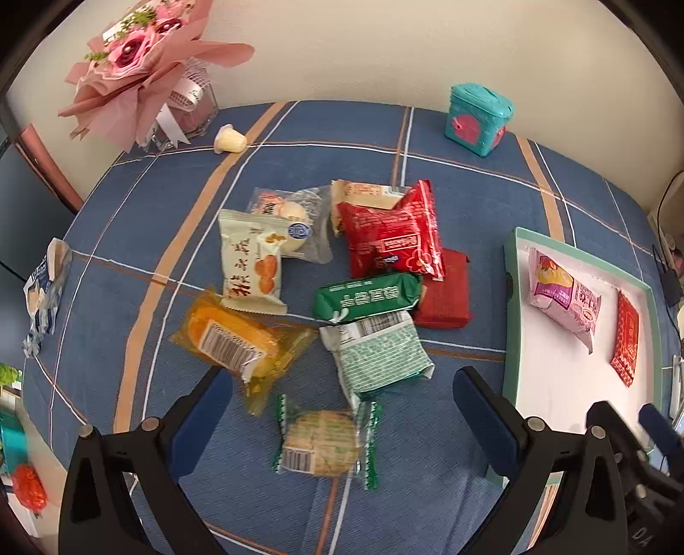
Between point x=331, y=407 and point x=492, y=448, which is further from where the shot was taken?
point x=331, y=407
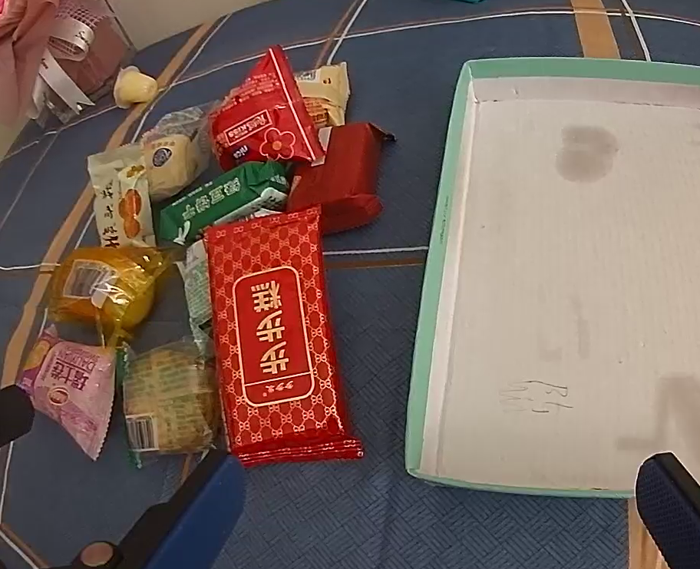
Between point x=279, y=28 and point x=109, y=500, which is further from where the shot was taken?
point x=279, y=28
